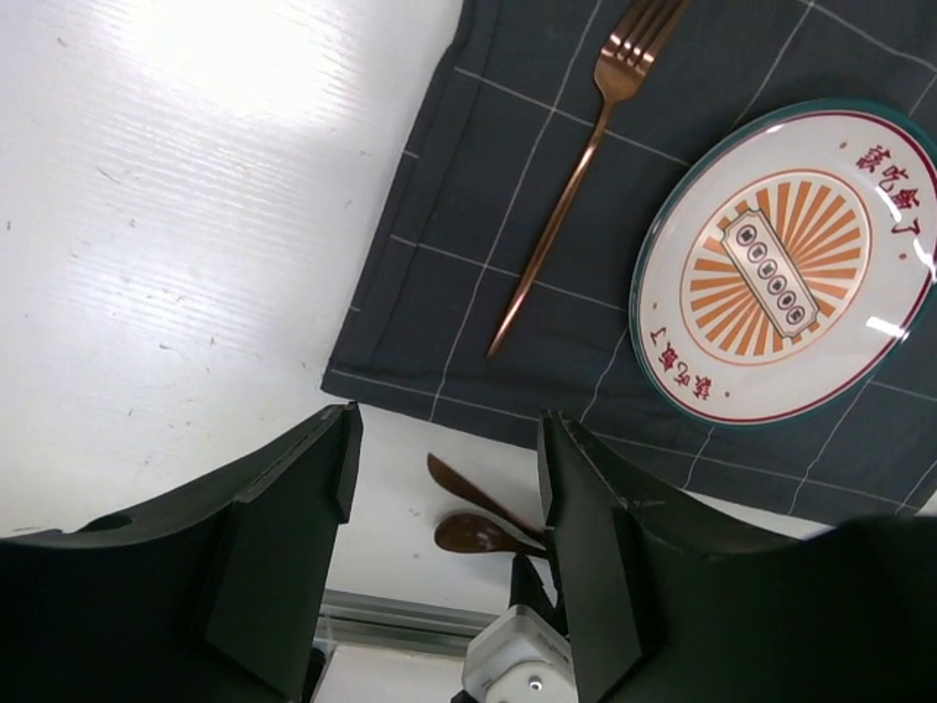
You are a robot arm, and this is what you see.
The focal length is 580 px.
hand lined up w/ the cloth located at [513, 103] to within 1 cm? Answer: no
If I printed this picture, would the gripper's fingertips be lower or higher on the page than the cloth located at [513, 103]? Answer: lower
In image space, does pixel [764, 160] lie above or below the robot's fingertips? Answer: above
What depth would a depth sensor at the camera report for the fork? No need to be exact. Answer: 28 cm
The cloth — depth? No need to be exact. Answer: 29 cm
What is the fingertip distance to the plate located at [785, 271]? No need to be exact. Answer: 29 cm
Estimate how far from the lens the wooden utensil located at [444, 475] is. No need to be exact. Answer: 39 cm
